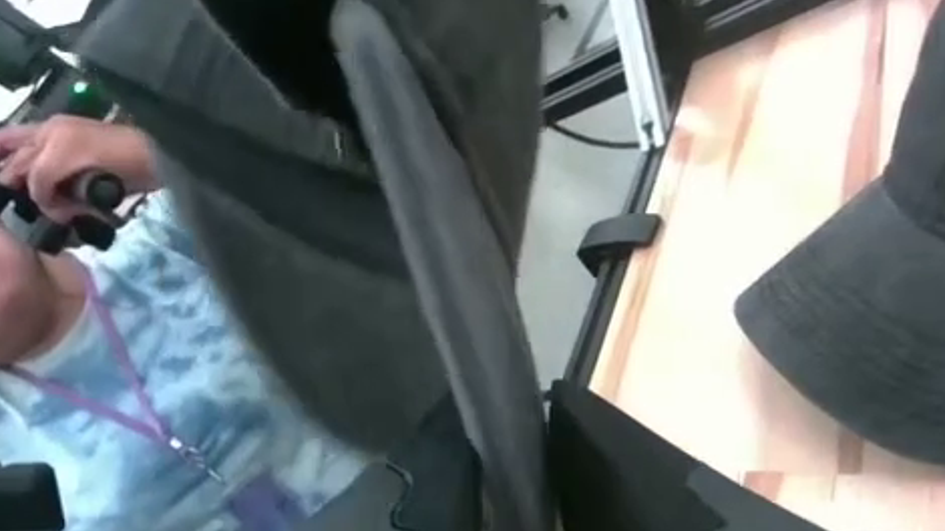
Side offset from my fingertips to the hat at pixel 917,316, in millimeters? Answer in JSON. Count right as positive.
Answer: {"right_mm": 153}
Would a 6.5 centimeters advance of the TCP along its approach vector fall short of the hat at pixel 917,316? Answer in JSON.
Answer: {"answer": true}
